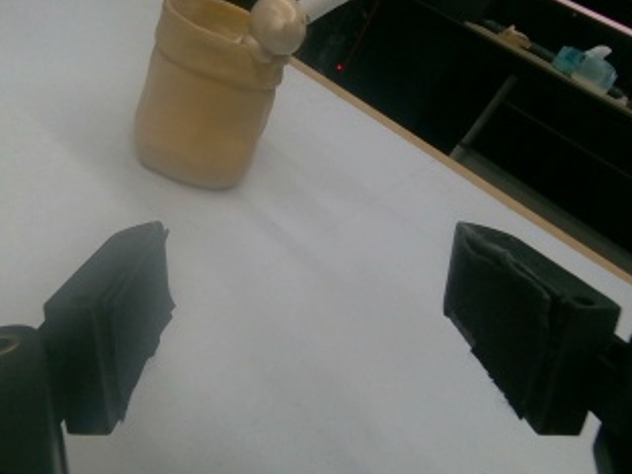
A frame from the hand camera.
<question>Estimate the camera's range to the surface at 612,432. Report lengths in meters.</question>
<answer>About 0.070 m</answer>
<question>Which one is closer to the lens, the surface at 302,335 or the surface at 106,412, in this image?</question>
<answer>The surface at 106,412</answer>
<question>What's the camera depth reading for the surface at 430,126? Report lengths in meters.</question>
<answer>About 1.700 m</answer>
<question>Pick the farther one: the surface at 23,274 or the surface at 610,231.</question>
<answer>The surface at 610,231</answer>
